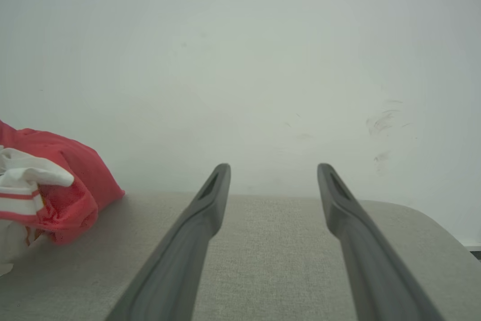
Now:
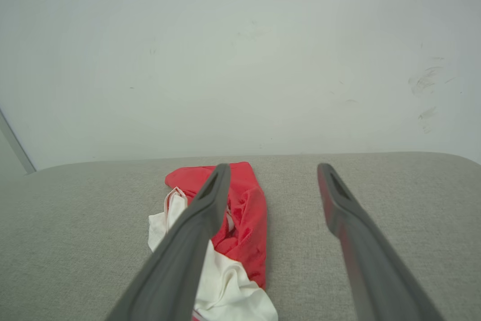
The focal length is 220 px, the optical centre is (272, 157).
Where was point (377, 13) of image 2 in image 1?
[339, 46]
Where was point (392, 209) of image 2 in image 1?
[343, 301]
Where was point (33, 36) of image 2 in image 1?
out of view
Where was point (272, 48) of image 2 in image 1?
[222, 66]
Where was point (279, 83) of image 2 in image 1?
[228, 107]
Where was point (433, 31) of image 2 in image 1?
[393, 74]
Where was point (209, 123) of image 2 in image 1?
[139, 142]
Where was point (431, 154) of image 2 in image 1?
[387, 207]
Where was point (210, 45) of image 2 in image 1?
[147, 51]
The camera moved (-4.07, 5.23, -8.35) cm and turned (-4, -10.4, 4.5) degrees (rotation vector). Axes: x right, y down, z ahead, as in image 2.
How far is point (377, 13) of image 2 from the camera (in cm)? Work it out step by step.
In image 1: (339, 46)
Lens distortion: small
Without the rotation = (339, 46) rotated by (4, 10.4, -4.5) degrees = (379, 9)
Shift in y = 9 − 13 = -4 px, too small to triangulate
Depth by eye ≈ 51.1 cm
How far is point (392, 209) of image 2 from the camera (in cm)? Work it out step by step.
In image 1: (343, 301)
Lens distortion: small
Without the rotation = (343, 301) rotated by (4, 10.4, -4.5) degrees = (397, 283)
Shift in y = 283 − 209 = 74 px
Pixels from centre = 283 − 157 = 126 px
Depth = (focal length × move down − pixels from centre × move ahead) / shift = (220 × 5.23 − 126 × (-8.35)) / 74 = (1150.6 − (-1052.1)) / 74 = 2202.7 / 74 = 29.8 cm
